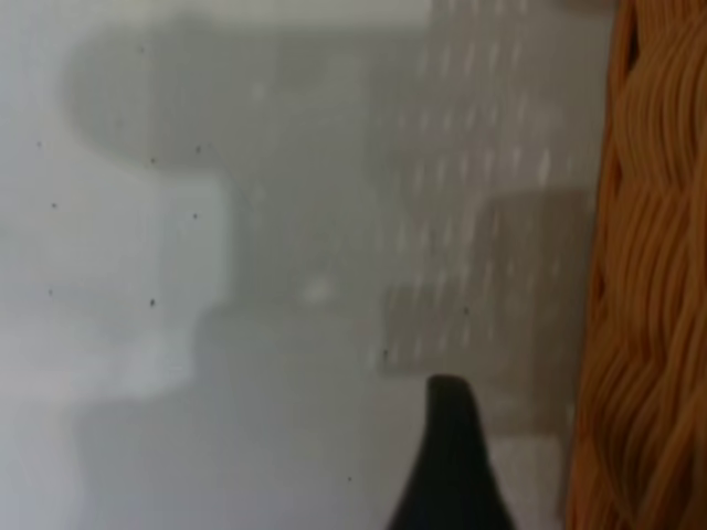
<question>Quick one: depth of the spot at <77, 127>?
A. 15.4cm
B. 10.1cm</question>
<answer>A</answer>
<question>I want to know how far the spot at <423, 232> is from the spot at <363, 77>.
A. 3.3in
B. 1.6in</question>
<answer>B</answer>
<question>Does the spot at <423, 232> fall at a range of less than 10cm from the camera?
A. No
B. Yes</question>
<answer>A</answer>
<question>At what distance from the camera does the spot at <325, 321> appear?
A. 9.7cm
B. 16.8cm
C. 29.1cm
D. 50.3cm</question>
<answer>B</answer>
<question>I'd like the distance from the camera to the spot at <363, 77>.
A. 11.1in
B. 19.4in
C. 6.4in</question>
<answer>C</answer>
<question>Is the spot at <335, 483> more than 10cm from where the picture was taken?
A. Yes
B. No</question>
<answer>A</answer>
